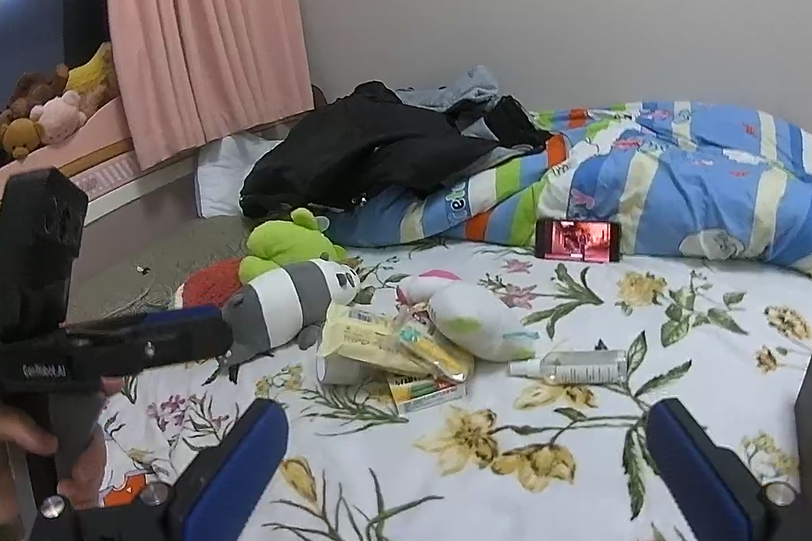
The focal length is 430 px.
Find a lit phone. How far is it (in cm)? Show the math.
Pixel: (576, 241)
Opposite edges: (535, 239), (619, 243)
Span in pixels = √((619 − 535)² + (243 − 239)²) = 84 px
Actual span ≈ 15.6 cm
Distance from the camera = focal length × actual span / span in pixels = 430 × 15.6 / 84 = 79.9 cm
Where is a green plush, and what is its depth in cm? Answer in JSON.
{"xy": [286, 244], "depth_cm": 71.0}
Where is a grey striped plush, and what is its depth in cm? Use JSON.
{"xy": [290, 299], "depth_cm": 61.3}
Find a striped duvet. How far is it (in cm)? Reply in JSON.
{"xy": [690, 181], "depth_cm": 64.6}
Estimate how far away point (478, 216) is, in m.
0.864
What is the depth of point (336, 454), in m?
0.425
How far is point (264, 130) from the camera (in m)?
1.393
